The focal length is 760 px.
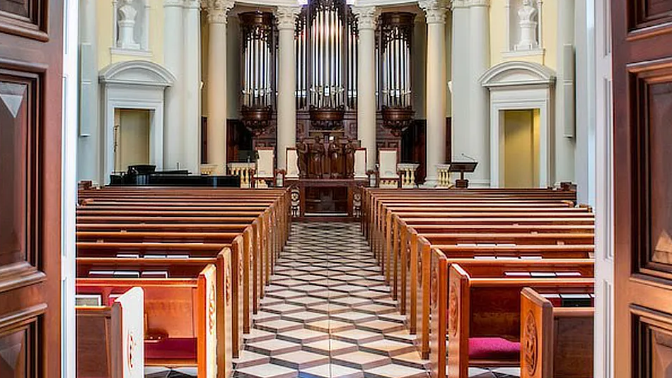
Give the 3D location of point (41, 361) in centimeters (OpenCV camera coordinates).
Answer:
(-93, 54, 245)

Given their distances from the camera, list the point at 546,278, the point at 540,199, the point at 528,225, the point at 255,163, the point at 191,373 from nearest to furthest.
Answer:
the point at 546,278
the point at 191,373
the point at 528,225
the point at 540,199
the point at 255,163

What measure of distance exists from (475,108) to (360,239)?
213 inches

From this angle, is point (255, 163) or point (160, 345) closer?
point (160, 345)

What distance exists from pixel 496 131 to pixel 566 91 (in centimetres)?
205

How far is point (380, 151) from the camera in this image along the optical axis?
17428 millimetres

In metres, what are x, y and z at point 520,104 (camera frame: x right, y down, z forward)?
(3.74, -1.73, 15.45)

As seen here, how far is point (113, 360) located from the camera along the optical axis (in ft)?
9.30

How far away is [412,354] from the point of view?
17.7 ft

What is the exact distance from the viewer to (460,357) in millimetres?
3915

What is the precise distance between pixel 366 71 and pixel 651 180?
51.6ft

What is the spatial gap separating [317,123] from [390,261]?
10632mm

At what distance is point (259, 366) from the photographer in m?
5.09

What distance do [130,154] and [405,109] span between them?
21.5 ft

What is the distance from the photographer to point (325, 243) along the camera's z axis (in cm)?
1147

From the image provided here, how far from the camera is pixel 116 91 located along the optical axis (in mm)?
15286

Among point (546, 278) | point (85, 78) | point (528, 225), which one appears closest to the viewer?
point (546, 278)

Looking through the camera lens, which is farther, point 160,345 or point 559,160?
point 559,160

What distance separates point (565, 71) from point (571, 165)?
70.2 inches

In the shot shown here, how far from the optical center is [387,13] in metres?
18.6

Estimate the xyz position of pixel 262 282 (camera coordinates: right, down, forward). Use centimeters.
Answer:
(-70, 89, 739)

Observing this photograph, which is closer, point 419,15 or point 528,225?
point 528,225

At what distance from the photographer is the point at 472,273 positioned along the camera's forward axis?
4498 millimetres
